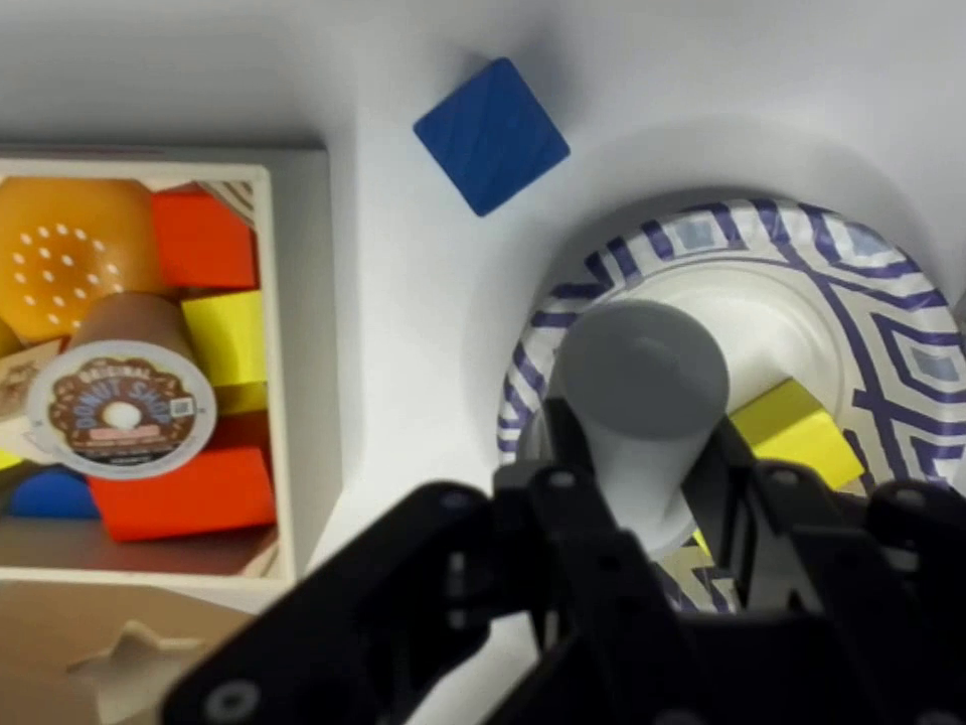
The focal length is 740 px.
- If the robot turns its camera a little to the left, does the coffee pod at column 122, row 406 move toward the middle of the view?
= yes
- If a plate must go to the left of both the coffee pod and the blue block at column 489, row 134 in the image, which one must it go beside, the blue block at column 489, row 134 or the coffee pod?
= the coffee pod
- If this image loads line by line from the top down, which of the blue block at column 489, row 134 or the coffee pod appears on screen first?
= the blue block
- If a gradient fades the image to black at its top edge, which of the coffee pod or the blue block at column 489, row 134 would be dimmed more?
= the blue block
